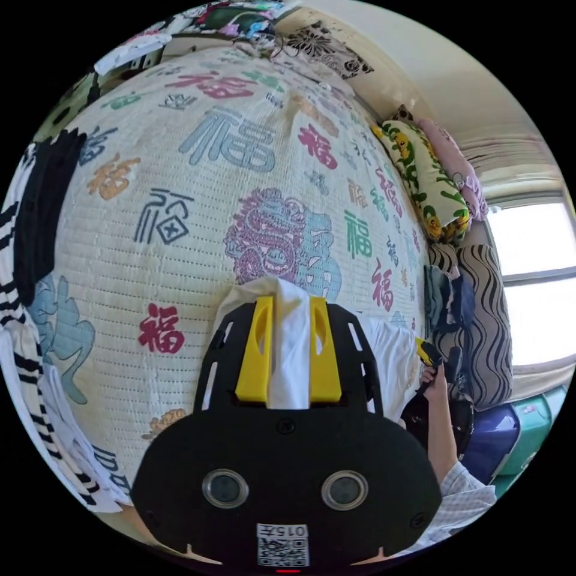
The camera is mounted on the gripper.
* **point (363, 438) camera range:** 4.0 centimetres.
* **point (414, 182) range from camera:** 80.7 centimetres.
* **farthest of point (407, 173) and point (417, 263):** Point (407, 173).
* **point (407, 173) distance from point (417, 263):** 70.3 centimetres.
